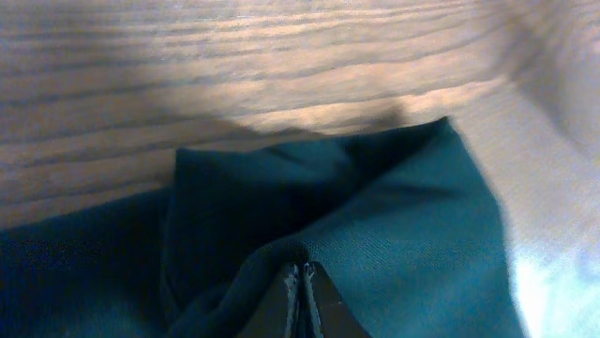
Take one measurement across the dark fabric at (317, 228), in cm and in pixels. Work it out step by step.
True size ≈ 20.2 cm
Endpoints: (23, 228), (501, 228)
Apparent size = 501 - 23 = 478 px
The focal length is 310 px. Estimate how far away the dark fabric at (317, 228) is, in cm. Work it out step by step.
Distance = focal length * true size / apparent size = 310 * 20.2 / 478 = 13.1 cm
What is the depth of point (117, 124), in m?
0.134
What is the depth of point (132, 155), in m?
0.135
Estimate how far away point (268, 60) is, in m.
0.173
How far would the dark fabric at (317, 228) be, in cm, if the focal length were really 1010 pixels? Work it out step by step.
Distance = focal length * true size / apparent size = 1010 * 20.2 / 478 = 42.7 cm
